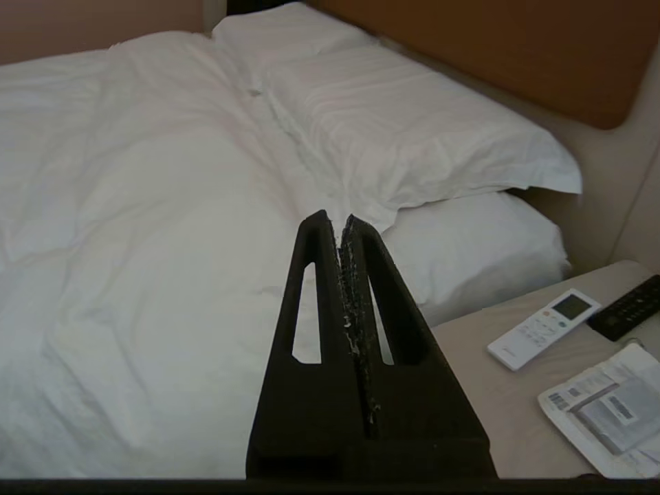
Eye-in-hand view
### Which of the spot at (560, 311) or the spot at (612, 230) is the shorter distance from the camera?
The spot at (560, 311)

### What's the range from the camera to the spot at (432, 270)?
712mm

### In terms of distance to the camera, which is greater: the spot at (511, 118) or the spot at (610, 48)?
The spot at (511, 118)

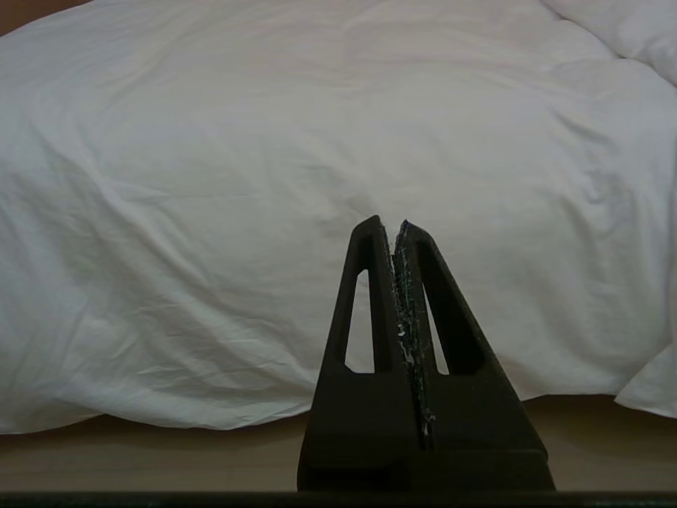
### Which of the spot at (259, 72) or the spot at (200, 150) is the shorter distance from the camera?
The spot at (200, 150)

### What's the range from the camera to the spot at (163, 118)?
557mm

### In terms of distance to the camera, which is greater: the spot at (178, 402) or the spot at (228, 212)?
The spot at (178, 402)

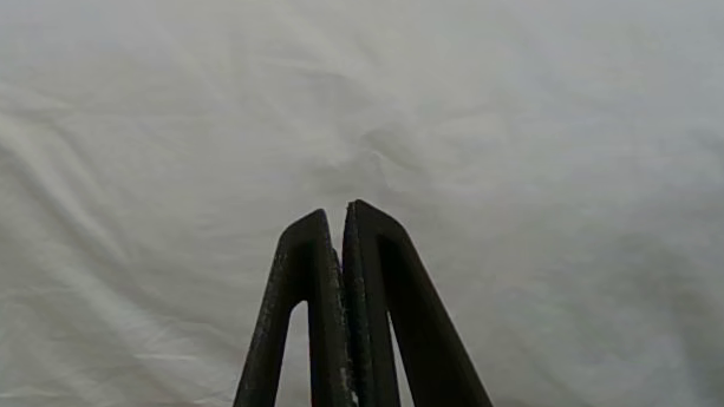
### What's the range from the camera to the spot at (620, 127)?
538mm

